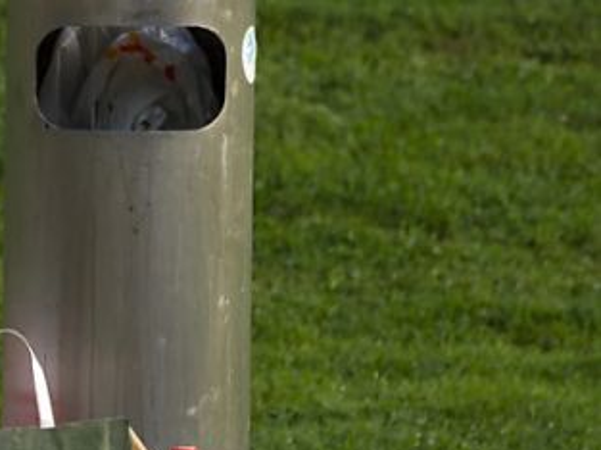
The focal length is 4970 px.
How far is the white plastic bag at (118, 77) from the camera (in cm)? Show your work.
Edge pixels: (37, 82), (222, 83)
Actual span ~ 38.4 cm
Span in pixels = sqrt((222 - 37)**2 + (83 - 82)**2) = 185 px
Distance = focal length * actual span / span in pixels = 4970 * 38.4 / 185 = 1031.6 cm
